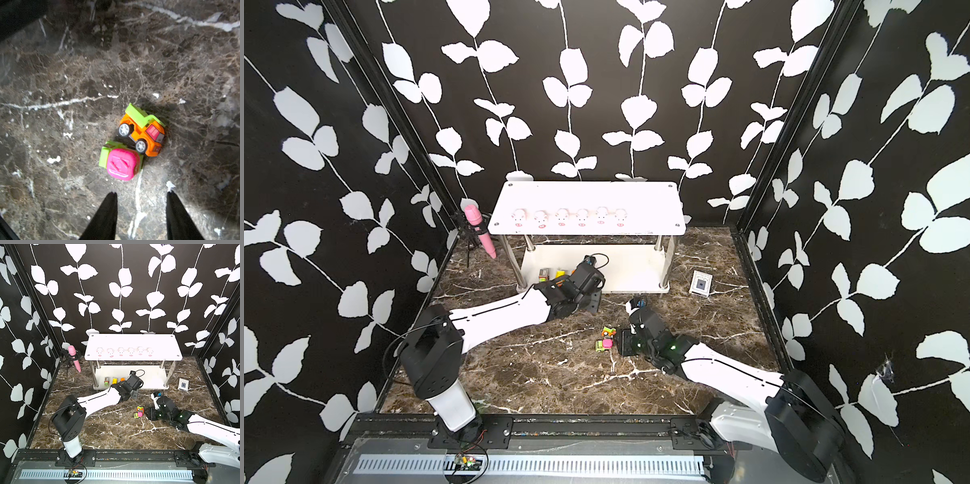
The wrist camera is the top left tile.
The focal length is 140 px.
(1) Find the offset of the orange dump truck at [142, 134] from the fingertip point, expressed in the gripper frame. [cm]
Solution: 0.2 centimeters to the right; 1.4 centimeters up; 4.9 centimeters forward
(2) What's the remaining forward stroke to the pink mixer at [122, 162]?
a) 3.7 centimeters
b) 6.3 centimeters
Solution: a
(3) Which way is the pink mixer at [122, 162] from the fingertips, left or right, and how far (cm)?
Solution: 1.7 centimeters to the left
